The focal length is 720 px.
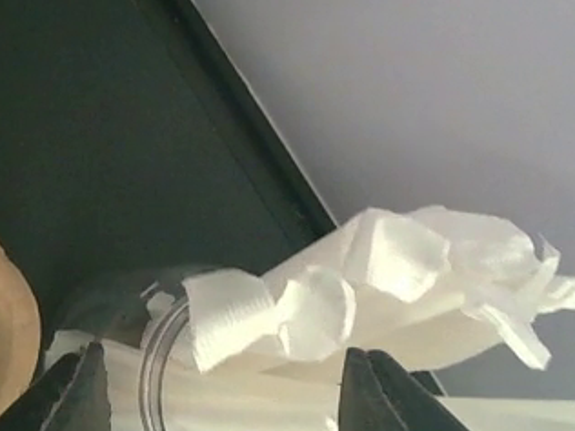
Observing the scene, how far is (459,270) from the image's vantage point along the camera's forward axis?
0.13 m

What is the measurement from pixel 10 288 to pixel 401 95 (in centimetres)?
19.8

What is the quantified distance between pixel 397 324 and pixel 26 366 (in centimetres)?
14.0

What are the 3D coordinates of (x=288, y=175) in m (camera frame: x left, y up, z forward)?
(0.000, 0.024, 0.422)

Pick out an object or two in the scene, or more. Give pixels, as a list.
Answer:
- clear round holder (157, 410)

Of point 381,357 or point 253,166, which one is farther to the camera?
point 253,166

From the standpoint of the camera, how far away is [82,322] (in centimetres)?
28.3

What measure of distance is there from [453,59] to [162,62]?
137 mm

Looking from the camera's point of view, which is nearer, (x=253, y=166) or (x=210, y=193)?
(x=210, y=193)

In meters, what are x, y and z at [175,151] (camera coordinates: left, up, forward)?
(0.055, 0.031, 0.344)

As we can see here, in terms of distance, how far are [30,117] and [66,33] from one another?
45mm

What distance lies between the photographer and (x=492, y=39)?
0.934 ft

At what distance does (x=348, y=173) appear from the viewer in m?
0.40

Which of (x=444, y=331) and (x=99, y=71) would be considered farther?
(x=99, y=71)

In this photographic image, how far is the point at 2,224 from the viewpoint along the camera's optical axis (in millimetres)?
299

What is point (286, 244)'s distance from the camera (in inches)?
14.74

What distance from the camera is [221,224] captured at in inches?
13.96

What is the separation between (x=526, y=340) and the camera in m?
0.12
